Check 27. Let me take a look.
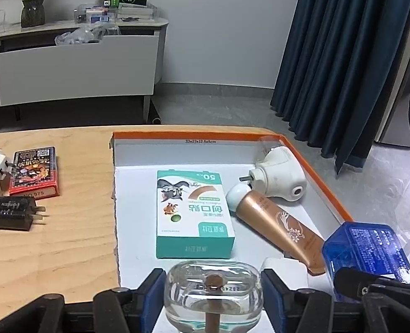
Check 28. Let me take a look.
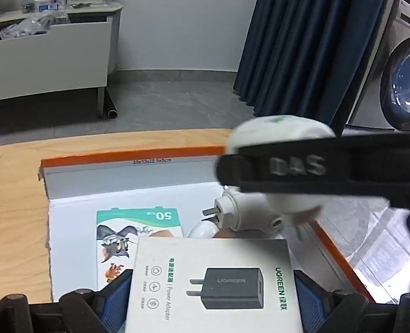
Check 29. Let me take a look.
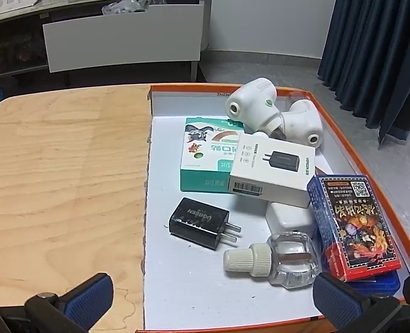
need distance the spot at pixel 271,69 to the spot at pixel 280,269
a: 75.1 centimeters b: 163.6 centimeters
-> b
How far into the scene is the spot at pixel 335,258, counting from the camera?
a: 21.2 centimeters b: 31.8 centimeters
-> a
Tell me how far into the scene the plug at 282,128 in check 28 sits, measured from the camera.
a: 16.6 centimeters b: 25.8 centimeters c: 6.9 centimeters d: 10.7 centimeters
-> a
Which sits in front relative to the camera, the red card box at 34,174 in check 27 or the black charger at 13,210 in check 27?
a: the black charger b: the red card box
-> a
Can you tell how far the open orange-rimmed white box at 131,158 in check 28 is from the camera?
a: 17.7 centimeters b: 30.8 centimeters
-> b
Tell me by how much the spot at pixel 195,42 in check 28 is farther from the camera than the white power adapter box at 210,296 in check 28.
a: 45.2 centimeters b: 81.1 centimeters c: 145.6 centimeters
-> c
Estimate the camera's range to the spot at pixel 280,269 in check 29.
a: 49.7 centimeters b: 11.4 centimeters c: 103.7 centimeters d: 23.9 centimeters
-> d
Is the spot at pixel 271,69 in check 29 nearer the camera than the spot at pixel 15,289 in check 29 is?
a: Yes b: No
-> b
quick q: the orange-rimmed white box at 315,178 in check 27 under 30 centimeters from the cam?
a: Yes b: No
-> b
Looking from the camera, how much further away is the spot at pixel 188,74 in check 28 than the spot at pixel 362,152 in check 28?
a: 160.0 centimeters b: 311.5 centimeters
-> a
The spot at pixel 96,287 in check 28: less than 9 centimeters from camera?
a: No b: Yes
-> a
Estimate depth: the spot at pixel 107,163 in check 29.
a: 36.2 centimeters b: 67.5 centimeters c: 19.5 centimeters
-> a
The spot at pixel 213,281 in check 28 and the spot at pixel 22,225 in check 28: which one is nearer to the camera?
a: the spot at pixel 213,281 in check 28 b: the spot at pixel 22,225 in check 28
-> a
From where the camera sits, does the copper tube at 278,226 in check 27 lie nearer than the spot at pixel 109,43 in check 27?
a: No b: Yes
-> b
